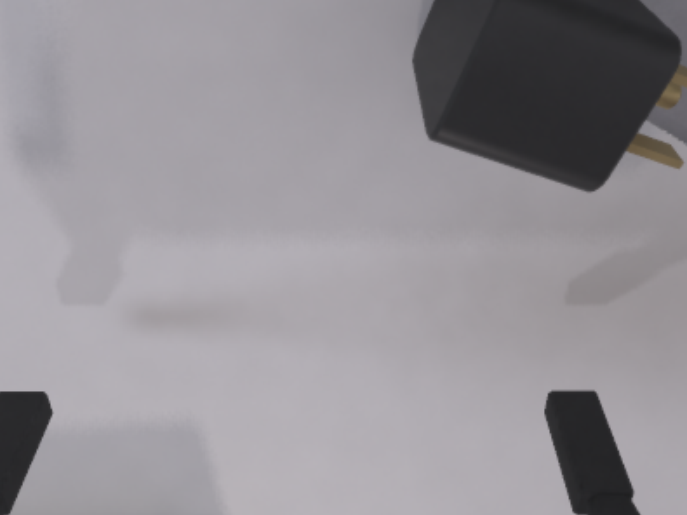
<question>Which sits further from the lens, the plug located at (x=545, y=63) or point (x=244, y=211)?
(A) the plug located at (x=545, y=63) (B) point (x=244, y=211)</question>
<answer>B</answer>
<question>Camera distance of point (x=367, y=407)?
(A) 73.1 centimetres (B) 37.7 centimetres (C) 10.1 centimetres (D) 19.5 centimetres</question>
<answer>D</answer>
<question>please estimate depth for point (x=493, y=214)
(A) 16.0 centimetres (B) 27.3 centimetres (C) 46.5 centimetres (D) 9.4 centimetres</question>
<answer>A</answer>
